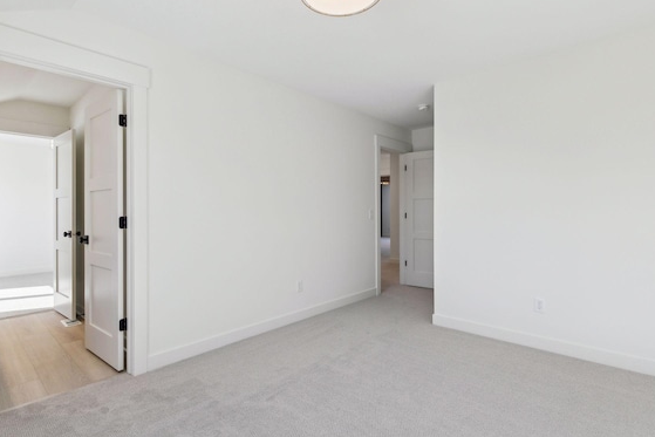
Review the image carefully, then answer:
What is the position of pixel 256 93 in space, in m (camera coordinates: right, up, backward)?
(-0.66, 1.15, -3.35)

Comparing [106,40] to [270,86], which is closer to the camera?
[106,40]

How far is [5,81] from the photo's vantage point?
3185mm

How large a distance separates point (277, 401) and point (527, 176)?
2.68 meters

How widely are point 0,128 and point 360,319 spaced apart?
13.8 ft

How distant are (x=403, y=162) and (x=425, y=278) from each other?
177 cm

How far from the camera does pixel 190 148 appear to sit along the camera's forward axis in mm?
2822

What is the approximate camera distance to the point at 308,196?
393 centimetres

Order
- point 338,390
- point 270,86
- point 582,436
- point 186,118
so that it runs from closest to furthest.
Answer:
point 582,436 < point 338,390 < point 186,118 < point 270,86

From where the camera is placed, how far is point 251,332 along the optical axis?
3.32m

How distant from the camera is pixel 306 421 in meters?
2.00

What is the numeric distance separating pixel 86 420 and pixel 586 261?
3567 millimetres

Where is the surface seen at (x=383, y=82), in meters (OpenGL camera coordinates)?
(0.54, 1.32, -3.59)

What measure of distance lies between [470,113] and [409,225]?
2399 millimetres

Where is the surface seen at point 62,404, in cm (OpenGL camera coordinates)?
(-158, -111, -213)

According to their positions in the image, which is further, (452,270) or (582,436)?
(452,270)

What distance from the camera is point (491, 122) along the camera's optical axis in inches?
133

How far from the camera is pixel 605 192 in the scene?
284 centimetres

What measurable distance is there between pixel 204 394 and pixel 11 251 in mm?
6460

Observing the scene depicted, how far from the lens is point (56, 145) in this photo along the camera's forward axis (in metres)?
4.05

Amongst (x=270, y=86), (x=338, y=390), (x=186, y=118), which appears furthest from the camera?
(x=270, y=86)

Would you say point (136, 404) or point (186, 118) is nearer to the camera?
point (136, 404)

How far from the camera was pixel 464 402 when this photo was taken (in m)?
2.24
